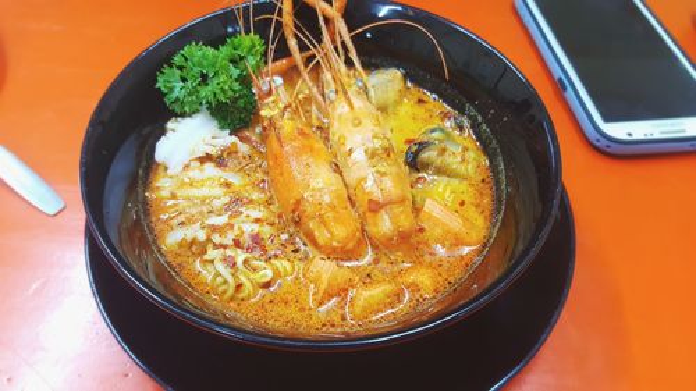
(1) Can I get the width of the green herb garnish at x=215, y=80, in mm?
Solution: 53 mm wide.
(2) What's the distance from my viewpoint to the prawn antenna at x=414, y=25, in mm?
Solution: 469 mm, roughly.
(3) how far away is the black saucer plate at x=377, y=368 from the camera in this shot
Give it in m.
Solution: Looks like 0.391 m.
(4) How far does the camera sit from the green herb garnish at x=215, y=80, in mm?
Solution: Estimated at 451 mm.
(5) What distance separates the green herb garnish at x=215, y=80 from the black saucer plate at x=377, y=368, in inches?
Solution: About 6.6 in apart.
